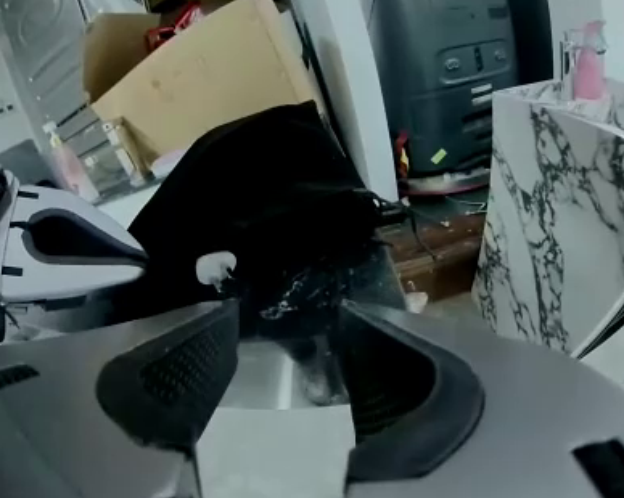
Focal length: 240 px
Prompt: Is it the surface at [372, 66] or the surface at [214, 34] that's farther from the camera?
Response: surface at [372, 66]

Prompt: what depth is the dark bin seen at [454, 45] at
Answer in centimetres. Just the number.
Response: 58.3

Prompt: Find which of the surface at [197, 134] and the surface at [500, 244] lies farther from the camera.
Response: surface at [500, 244]

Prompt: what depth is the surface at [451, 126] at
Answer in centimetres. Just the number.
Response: 77.4

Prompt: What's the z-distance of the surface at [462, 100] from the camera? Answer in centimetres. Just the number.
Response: 70.7

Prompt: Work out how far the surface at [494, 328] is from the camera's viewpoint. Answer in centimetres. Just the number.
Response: 81.5

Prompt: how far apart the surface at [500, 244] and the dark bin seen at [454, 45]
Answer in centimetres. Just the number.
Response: 67.6

